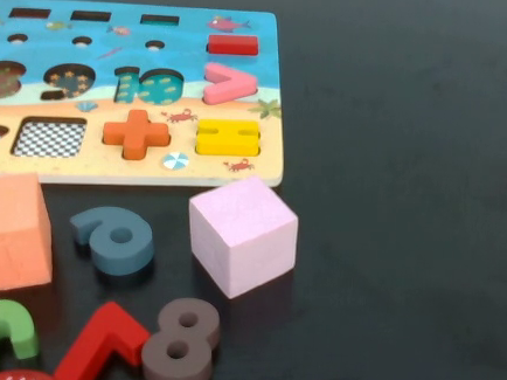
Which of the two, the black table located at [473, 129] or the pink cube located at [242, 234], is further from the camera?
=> the black table
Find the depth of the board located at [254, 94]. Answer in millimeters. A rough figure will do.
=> approx. 368 mm
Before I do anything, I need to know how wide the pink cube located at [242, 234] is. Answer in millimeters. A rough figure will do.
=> approx. 43 mm
